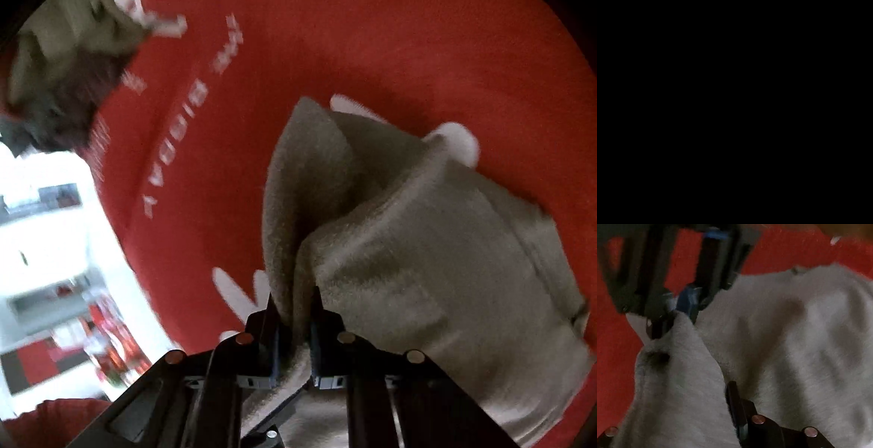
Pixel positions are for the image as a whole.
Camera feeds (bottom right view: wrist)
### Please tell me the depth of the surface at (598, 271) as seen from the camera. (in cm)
From the viewpoint of this photo, the surface at (598, 271) is 18.9 centimetres away.

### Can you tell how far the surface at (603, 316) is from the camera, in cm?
The estimated depth of the surface at (603, 316) from the camera is 25.3 centimetres.

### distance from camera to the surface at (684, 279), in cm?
The surface at (684, 279) is at a depth of 25.8 centimetres.

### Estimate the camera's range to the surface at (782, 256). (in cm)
The distance from the camera to the surface at (782, 256) is 27.8 centimetres.

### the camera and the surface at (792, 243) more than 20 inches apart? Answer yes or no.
No.

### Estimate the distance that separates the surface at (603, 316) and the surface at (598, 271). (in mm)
Measured in 3D, the distance from the surface at (603, 316) to the surface at (598, 271) is 99 millimetres.

